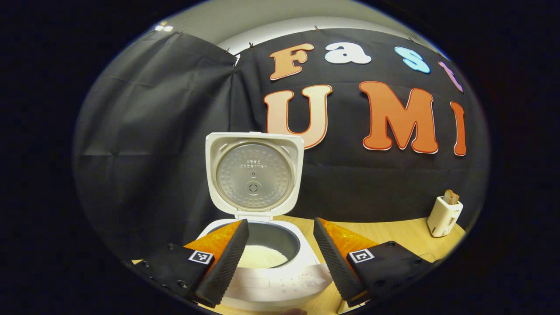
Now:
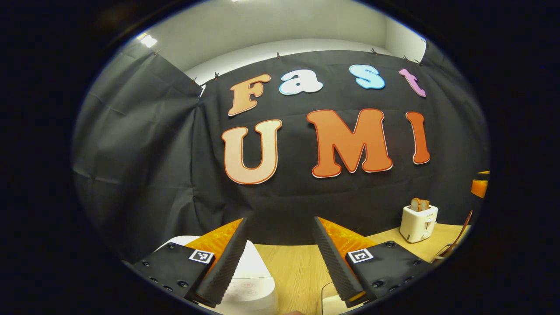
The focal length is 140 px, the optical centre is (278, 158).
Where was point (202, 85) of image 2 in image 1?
[236, 55]
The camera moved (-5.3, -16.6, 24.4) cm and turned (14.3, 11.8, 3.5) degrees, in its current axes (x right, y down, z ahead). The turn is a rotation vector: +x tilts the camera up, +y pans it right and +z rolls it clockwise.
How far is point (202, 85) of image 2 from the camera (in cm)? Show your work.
Same point in image 1: (236, 55)
Lens distortion: too large to triangulate
Depth by eye ≈ 72.0 cm
